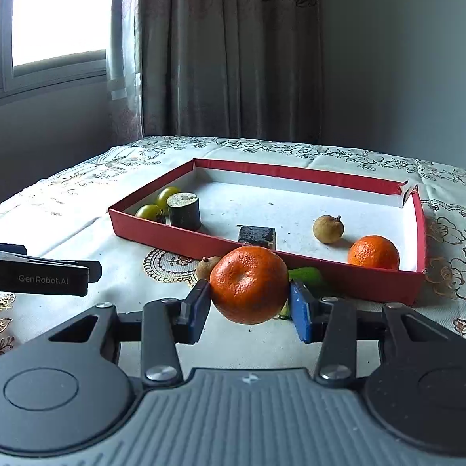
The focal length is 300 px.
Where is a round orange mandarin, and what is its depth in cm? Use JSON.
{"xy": [248, 285], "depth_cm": 12.6}
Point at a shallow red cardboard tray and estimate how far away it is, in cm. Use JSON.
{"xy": [343, 282], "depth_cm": 21.2}
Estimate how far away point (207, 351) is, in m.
0.180
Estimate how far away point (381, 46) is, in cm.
96.0
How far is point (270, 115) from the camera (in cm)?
115.2
